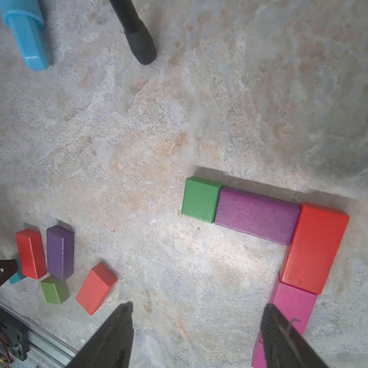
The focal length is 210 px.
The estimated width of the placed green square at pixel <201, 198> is 3.1 cm.
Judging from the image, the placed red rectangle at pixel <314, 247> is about 6.2 cm long.
